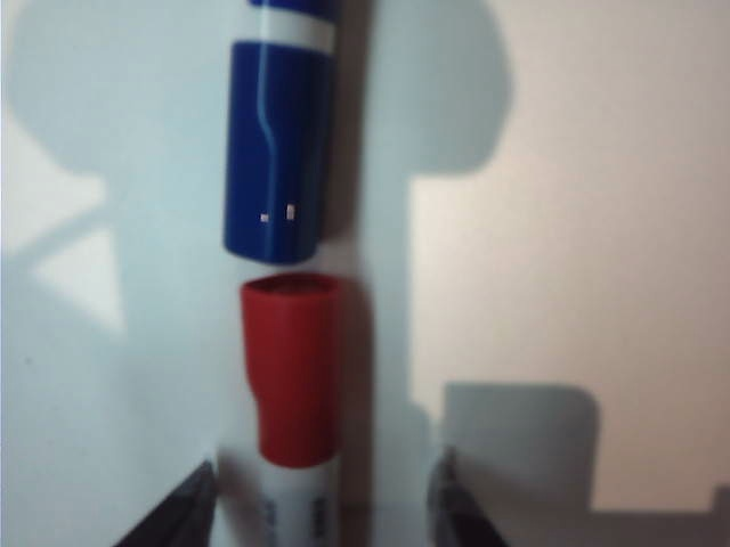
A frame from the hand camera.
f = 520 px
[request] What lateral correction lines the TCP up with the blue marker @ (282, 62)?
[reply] left: 0.3cm
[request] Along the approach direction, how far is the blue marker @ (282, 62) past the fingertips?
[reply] 1.0cm
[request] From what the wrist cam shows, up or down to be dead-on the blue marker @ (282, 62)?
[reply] up
